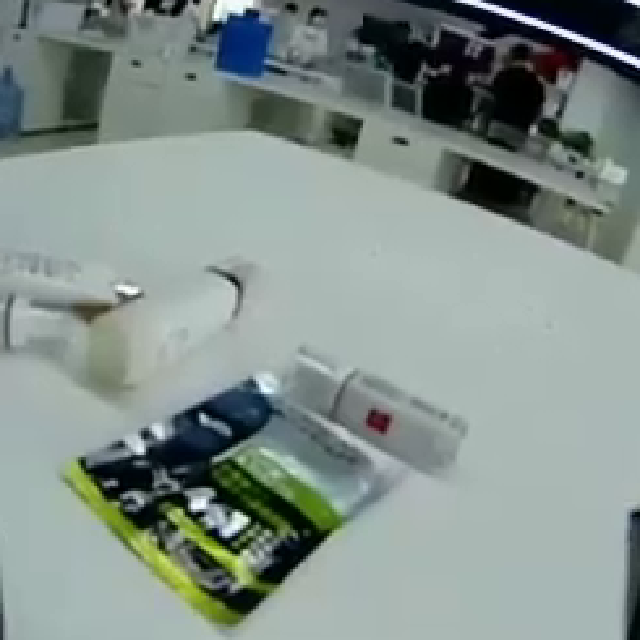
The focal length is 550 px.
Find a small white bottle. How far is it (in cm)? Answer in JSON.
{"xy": [139, 338], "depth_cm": 31.4}
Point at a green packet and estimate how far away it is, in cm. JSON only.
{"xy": [231, 489], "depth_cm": 26.0}
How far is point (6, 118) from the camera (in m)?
3.079
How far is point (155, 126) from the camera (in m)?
2.865
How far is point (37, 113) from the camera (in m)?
3.367
